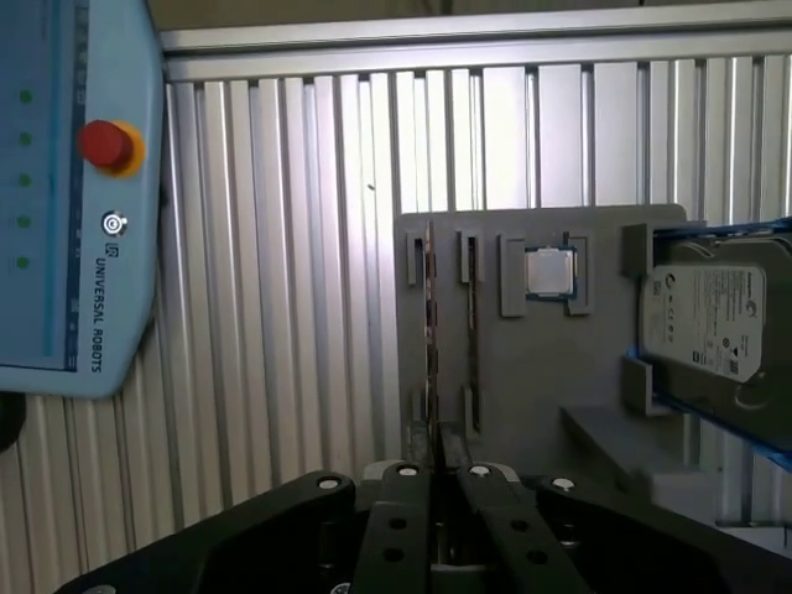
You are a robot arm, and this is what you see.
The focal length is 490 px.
> Give me the depth of the square silver processor. Measure in centimetres.
34.2 cm
> Set the gripper width for the square silver processor: how wide is it in centimetres?
3.4 cm
